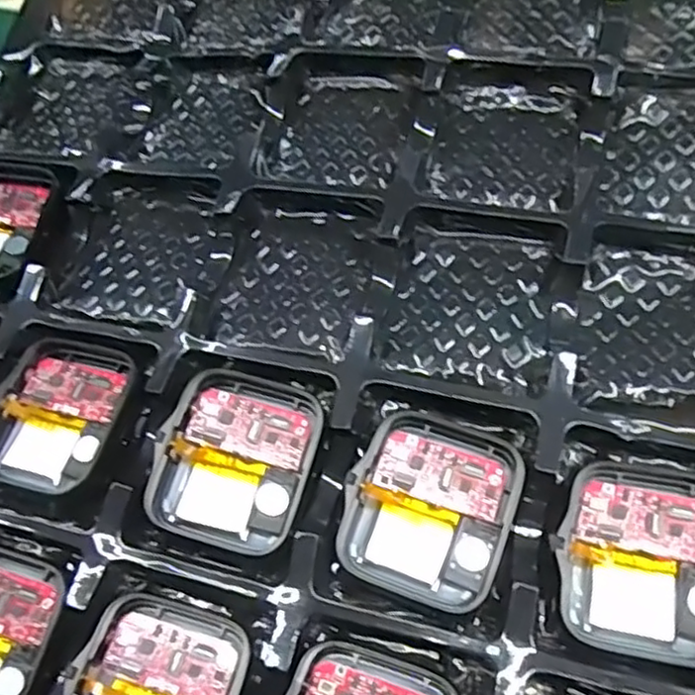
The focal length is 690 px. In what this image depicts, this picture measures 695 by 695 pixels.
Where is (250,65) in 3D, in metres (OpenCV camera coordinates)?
(-0.033, -0.093, 0.241)

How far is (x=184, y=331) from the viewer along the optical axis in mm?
186

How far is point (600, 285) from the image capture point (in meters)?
0.188

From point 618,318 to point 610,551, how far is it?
0.203 feet

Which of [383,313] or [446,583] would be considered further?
[383,313]

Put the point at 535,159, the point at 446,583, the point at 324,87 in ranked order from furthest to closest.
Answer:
the point at 324,87
the point at 535,159
the point at 446,583

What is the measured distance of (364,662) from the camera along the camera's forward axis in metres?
0.147

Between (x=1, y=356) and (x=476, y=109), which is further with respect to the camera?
(x=476, y=109)

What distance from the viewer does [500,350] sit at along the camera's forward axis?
0.180 meters

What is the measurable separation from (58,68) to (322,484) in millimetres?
188

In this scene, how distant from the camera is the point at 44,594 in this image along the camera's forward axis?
16.1cm

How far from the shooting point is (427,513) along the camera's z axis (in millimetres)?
162

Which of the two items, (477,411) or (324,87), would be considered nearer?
(477,411)

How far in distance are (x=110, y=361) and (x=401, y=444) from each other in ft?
0.272

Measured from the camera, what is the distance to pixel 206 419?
0.171 metres

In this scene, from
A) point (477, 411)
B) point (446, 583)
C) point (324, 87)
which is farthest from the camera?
point (324, 87)

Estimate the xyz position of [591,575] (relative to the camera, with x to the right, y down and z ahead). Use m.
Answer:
(0.056, 0.053, 0.154)

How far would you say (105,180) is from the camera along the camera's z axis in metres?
0.222

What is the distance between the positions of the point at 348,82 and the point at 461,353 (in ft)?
0.349

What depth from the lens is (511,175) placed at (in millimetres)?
207

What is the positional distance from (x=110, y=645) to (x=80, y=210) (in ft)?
0.439

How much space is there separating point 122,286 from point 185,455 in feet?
0.203

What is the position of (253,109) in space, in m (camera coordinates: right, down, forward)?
(-0.031, -0.077, 0.234)
